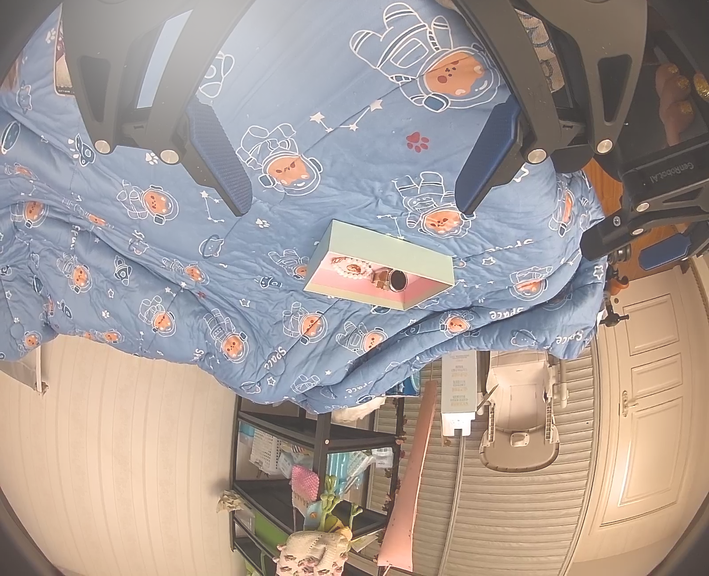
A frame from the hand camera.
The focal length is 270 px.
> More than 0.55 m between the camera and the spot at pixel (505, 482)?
yes
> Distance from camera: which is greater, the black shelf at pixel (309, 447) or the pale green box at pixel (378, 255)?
black shelf
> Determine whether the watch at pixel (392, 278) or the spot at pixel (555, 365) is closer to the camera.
watch at pixel (392, 278)
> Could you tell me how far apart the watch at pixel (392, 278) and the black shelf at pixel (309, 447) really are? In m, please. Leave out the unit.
0.765
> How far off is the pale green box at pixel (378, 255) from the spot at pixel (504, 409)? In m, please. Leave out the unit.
1.446
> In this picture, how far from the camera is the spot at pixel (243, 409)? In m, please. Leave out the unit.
1.374
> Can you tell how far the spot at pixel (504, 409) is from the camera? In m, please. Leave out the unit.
1.292
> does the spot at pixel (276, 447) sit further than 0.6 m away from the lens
yes
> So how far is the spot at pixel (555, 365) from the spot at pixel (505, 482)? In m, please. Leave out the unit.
0.760
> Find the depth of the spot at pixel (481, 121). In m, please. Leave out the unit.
0.183
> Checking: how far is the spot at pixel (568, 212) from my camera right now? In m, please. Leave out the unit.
0.293
